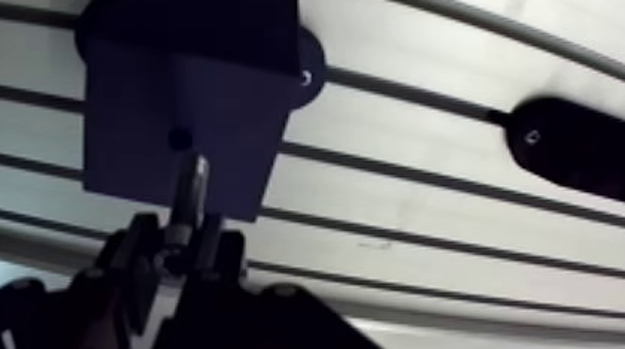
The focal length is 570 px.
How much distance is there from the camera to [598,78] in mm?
274

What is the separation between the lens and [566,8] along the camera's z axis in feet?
0.809

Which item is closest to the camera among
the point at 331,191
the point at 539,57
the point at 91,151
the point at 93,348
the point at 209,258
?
the point at 93,348

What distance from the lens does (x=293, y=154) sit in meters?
0.308

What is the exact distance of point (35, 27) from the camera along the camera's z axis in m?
0.247

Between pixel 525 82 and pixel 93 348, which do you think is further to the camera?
pixel 525 82

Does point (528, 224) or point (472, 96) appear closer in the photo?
point (472, 96)

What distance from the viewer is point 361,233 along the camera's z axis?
0.350 metres

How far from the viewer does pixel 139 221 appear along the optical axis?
162 mm

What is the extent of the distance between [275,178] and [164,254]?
15.7cm

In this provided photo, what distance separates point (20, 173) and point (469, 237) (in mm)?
280

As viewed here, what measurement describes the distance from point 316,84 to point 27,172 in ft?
0.591

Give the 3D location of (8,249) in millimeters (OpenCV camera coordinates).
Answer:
(-204, 51, 344)

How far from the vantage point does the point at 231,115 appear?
20.2cm

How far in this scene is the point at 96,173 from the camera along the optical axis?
218mm

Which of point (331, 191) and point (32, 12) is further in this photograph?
point (331, 191)

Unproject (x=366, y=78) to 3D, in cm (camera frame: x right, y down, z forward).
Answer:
(2.7, -4.8, 28.1)

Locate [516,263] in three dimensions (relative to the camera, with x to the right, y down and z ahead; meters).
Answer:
(0.141, 0.061, 0.375)

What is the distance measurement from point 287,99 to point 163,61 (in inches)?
1.75

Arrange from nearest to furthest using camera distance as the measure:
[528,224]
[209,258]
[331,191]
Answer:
1. [209,258]
2. [331,191]
3. [528,224]

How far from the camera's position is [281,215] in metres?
0.341

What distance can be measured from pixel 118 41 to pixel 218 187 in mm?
72

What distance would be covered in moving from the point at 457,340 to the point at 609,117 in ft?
0.699
